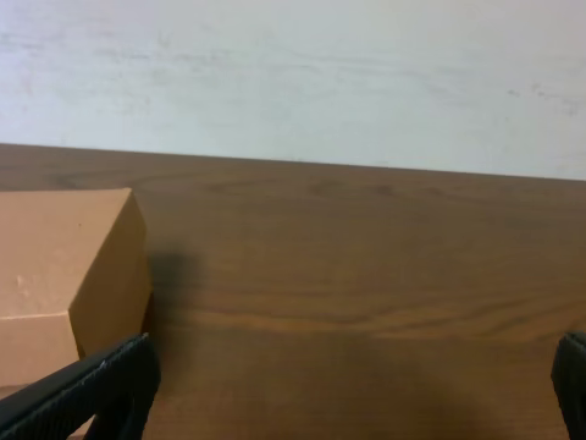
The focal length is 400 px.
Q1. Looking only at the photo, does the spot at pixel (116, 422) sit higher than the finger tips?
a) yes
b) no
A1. b

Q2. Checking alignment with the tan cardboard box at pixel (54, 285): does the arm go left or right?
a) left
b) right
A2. a

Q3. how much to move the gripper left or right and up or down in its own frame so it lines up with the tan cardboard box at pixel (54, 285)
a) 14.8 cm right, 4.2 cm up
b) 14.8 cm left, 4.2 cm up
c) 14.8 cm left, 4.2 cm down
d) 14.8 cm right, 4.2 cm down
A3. c

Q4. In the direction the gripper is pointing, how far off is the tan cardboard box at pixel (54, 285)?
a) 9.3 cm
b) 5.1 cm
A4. a

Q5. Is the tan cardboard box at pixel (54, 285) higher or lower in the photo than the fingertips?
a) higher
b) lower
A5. a

